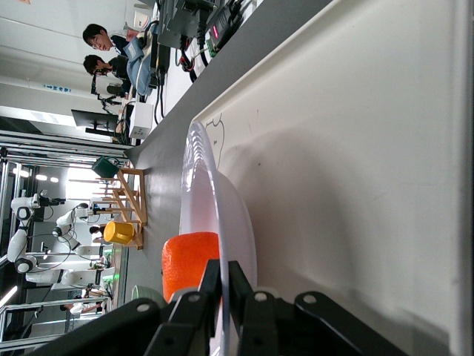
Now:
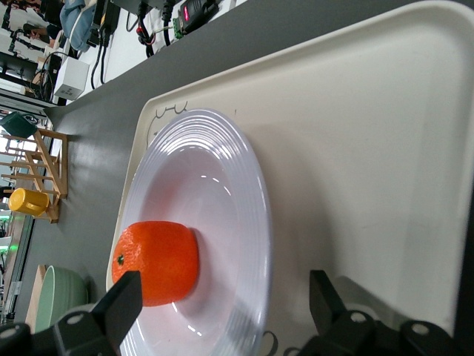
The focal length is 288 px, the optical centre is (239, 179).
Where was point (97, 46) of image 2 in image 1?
[157, 87]
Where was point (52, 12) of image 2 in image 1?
[121, 69]
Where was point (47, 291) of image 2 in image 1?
hidden
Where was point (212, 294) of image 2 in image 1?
hidden
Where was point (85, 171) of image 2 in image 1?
[157, 198]
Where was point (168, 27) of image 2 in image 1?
[204, 50]
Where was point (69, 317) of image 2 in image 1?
on the gripper
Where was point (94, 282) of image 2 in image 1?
hidden
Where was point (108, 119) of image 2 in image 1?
[169, 147]
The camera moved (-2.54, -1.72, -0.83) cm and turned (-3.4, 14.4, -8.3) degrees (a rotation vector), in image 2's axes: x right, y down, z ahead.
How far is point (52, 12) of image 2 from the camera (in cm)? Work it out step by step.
Same point in image 1: (121, 69)
Lens distortion: small
Without the rotation = (121, 69) rotated by (3.4, -14.4, 8.3) degrees = (43, 6)
Disparity in x = 43 - 52 = -9 px, too small to triangulate
Depth by eye ≈ 104.6 cm
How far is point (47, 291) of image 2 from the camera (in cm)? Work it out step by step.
Same point in image 1: hidden, so can't triangulate
Depth by eye ≈ 49.4 cm
